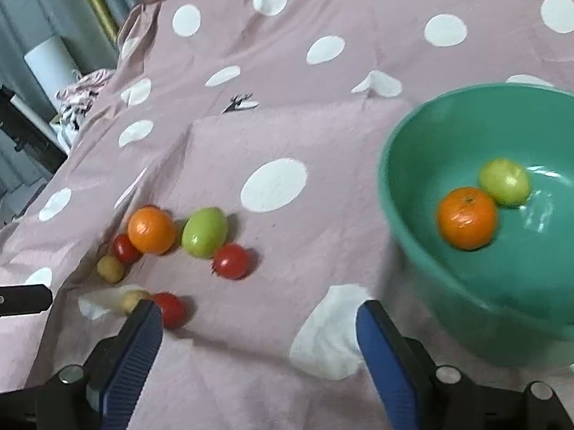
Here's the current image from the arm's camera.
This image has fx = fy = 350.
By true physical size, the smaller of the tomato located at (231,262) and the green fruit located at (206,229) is the tomato.
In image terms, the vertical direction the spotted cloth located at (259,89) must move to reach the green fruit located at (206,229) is down.
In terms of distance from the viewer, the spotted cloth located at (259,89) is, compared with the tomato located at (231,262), farther.
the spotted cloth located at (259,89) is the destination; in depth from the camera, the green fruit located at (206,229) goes farther
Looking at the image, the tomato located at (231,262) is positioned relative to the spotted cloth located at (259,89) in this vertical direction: down.
